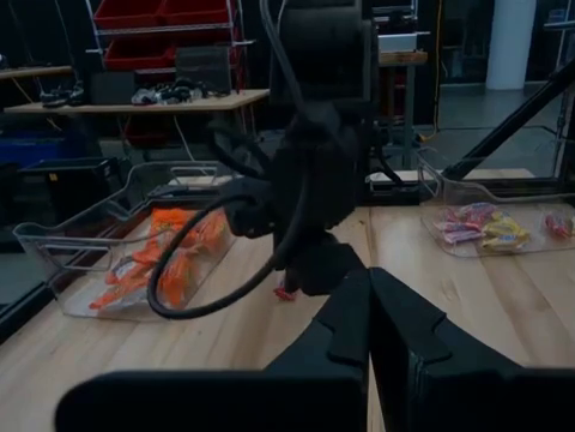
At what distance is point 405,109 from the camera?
3.010m

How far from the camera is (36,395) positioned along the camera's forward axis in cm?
35.5

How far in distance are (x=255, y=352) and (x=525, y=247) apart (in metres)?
0.374

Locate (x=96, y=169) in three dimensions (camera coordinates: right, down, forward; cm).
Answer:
(-104.9, -25.5, 224.9)

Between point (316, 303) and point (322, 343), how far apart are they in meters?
0.377

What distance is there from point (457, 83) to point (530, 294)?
5111 mm

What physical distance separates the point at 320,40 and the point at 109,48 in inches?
147.54

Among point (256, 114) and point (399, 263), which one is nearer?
point (399, 263)

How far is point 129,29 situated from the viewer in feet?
10.972

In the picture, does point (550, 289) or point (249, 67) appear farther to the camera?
point (249, 67)

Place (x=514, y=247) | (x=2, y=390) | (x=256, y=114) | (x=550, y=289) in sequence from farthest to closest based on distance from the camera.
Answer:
(x=256, y=114)
(x=514, y=247)
(x=550, y=289)
(x=2, y=390)

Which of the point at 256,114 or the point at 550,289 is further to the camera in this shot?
the point at 256,114

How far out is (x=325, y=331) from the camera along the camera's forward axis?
0.069 meters

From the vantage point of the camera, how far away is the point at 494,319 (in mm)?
373

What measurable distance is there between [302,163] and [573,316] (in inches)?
12.98

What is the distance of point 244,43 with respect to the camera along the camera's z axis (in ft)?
10.874

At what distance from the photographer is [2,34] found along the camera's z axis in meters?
3.618

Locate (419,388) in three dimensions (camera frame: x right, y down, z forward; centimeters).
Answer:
(2.1, 2.7, 5.9)

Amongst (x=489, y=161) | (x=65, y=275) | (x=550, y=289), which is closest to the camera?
(x=550, y=289)

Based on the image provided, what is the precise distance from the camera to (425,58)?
228.8 cm

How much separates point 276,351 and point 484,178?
0.530m

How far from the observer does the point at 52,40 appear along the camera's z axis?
3.588 m

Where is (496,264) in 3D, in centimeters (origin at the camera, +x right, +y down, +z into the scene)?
(26.2, 6.1, 46.2)
